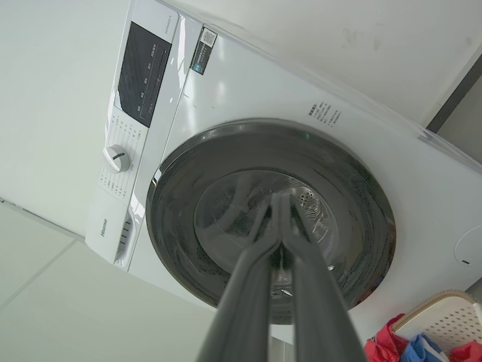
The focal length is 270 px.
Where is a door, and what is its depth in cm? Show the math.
Pixel: (362, 211)
Endpoints: (147, 212), (392, 212)
Size in the image = 392 - 147 = 245 px
Real size ~ 45.6 cm
Distance = focal length * real size / size in the image = 270 * 45.6 / 245 = 50.3 cm
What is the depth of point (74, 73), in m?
1.033
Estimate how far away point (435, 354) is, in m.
0.506
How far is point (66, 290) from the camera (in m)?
1.132
